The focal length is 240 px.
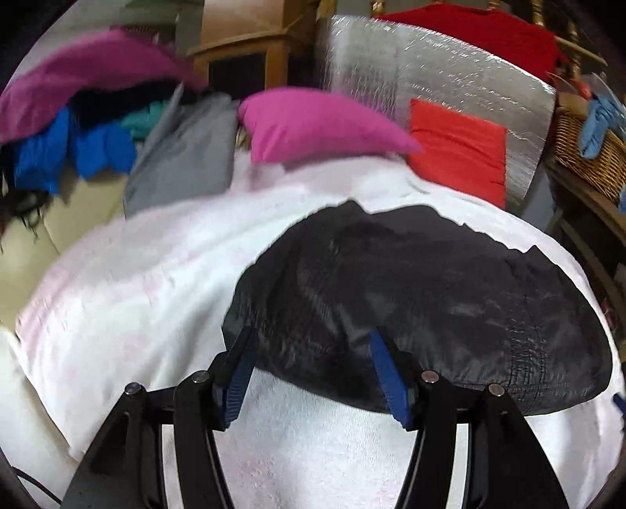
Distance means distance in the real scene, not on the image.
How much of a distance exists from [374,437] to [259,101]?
67.6cm

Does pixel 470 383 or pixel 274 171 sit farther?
pixel 274 171

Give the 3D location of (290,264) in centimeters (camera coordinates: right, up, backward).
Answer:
(-2.1, 0.4, -23.1)

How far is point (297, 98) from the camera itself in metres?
0.450

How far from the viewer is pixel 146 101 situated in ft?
1.325

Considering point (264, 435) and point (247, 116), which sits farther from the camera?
point (247, 116)

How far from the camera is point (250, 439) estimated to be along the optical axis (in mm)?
154

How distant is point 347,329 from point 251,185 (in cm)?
46.6

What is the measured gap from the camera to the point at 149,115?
0.425 meters

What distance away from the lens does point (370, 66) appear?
2.255ft

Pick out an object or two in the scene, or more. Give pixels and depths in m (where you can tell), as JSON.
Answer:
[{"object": "black garment", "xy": [423, 302], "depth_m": 0.192}, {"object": "silver foil panel", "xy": [423, 74]}]

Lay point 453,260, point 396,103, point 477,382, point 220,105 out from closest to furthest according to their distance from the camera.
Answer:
point 477,382 < point 453,260 < point 220,105 < point 396,103

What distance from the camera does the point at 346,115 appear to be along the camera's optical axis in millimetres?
437

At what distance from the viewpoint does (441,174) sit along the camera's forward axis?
65.8 cm

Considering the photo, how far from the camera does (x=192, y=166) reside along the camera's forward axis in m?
0.478

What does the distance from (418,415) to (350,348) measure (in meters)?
0.109

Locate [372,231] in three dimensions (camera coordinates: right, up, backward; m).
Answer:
(0.075, 0.047, -0.290)

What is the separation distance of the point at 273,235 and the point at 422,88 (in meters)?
0.893
